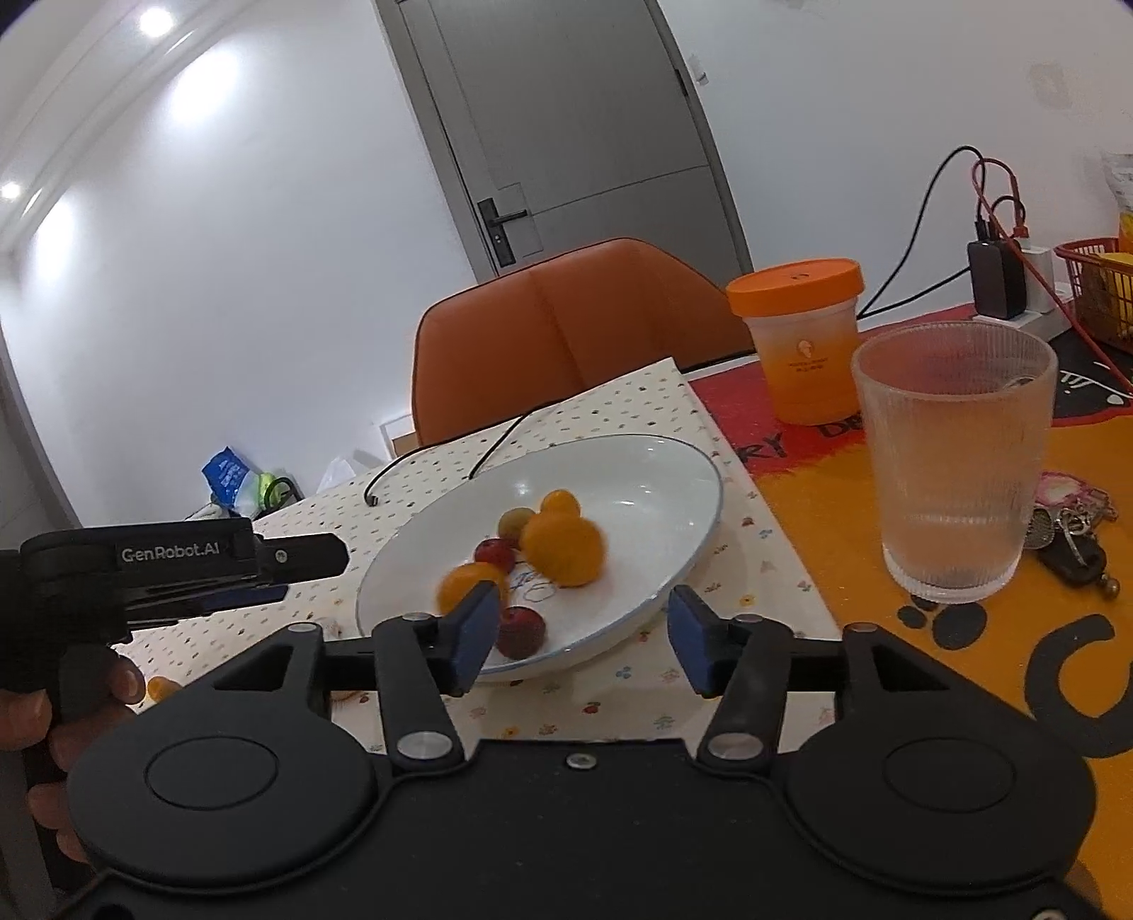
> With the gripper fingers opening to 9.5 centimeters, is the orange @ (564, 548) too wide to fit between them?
no
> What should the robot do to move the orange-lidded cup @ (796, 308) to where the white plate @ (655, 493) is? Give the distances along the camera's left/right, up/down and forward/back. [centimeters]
left 9.8 centimeters, then down 12.1 centimeters, then back 0.4 centimeters
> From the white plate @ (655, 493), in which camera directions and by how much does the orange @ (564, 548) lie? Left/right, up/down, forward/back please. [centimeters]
left 5.3 centimeters, then down 2.5 centimeters, then back 4.6 centimeters
